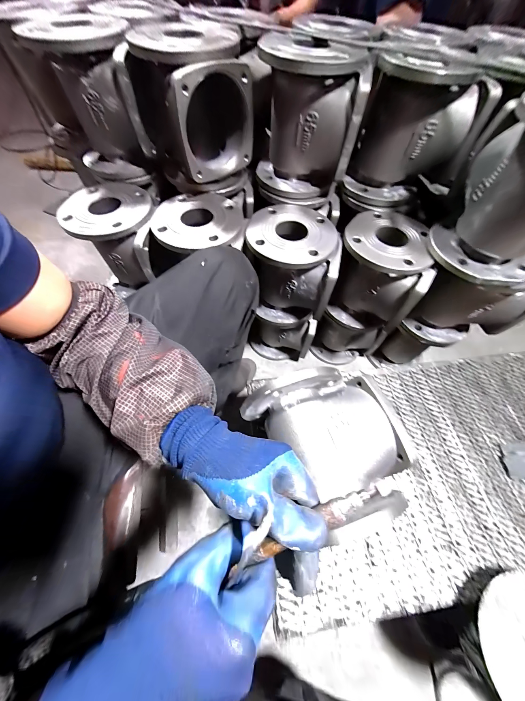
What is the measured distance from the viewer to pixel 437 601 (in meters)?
0.361

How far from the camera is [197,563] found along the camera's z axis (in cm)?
17.0

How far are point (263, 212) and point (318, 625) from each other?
697 mm

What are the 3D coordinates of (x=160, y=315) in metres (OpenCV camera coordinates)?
(-0.149, -0.051, 0.350)

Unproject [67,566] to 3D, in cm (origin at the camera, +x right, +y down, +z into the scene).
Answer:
(-19.3, 21.4, 23.8)

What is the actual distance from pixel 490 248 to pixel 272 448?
48.1 centimetres

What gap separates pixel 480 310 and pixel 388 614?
55.6 centimetres

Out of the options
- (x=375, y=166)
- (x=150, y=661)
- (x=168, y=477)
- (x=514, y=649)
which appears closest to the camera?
(x=150, y=661)

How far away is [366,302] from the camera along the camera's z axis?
1.768 ft

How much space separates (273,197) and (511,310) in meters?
0.543

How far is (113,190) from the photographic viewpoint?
506 millimetres

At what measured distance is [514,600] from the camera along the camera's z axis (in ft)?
1.089

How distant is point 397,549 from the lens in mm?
392

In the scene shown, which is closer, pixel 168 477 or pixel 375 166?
pixel 375 166

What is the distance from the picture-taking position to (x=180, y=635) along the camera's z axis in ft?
0.490

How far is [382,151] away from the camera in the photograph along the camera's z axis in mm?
486

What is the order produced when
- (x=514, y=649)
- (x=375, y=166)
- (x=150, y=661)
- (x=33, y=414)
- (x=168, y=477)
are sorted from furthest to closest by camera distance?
(x=168, y=477), (x=375, y=166), (x=514, y=649), (x=33, y=414), (x=150, y=661)

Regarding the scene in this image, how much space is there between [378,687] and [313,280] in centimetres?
80.3

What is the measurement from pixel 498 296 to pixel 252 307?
1.556 feet

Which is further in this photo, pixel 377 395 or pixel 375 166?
pixel 375 166

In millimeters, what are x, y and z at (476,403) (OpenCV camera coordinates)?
(459, 114, 515)

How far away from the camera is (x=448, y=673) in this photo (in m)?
0.463

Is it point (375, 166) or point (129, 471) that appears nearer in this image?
point (129, 471)
